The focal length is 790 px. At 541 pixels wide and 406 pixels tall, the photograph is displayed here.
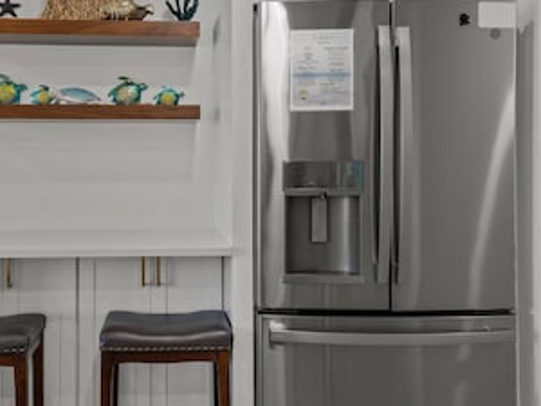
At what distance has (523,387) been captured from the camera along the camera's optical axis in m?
2.99

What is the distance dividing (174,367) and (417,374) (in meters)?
1.12

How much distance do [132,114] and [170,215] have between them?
0.51m

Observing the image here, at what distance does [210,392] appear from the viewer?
3412 millimetres

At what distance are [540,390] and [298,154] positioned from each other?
1.19m

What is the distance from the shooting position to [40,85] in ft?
11.2

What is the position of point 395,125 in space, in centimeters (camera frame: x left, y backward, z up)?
(-42, -276, 27)

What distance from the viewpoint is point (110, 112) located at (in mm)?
3289

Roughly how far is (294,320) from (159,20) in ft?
4.94

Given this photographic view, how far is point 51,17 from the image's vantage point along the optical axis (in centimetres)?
333

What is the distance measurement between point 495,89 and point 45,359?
82.6 inches

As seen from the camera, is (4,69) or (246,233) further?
(4,69)

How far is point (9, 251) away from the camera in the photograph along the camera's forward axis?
2717mm

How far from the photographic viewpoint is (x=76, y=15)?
11.0 feet

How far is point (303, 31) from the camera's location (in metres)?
2.75

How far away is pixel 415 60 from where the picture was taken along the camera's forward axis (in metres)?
2.77

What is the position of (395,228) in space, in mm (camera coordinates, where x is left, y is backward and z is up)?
(-424, -2761, -87)

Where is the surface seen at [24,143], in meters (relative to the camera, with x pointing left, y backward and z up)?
(1.10, -3.42, 0.27)

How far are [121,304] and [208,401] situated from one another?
0.57 m

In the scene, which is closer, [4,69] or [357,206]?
[357,206]

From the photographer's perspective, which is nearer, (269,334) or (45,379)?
(269,334)
